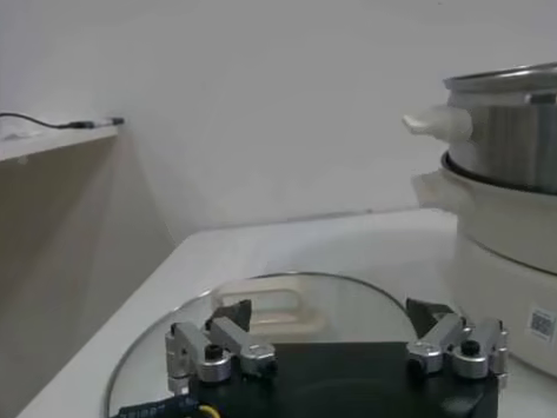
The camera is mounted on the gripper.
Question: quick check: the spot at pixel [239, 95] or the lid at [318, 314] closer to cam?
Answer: The lid at [318, 314].

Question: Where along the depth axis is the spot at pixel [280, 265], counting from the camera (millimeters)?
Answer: 539 mm.

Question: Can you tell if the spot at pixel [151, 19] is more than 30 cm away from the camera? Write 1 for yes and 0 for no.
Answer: 1

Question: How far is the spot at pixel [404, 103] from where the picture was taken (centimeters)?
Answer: 62.0 cm.

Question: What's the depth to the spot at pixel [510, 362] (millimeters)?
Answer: 291 mm.

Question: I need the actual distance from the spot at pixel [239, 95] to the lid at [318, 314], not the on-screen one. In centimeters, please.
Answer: 42.7 cm.

